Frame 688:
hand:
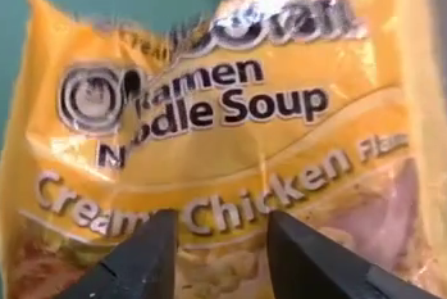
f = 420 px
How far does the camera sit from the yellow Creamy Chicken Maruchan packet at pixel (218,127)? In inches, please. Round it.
4 in.
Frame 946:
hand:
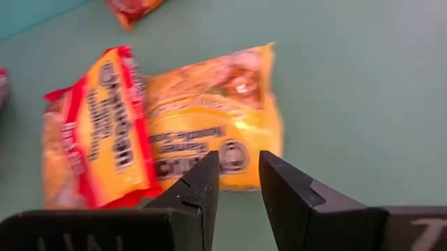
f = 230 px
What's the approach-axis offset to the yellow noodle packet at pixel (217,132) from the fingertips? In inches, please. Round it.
2 in.
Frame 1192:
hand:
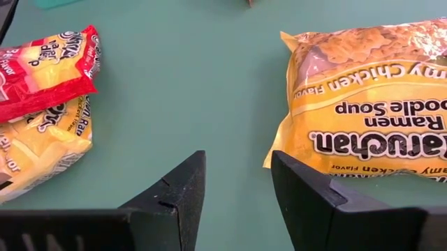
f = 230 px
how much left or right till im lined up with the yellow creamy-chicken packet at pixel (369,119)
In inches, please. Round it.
Right 3 in.
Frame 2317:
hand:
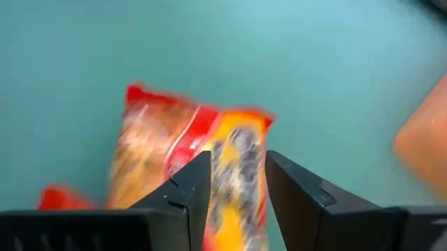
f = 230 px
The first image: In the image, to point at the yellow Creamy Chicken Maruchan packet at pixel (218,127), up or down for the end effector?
Up.
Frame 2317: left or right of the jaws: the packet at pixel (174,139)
Left.
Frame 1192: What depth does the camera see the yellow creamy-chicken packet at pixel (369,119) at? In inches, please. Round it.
5 in.
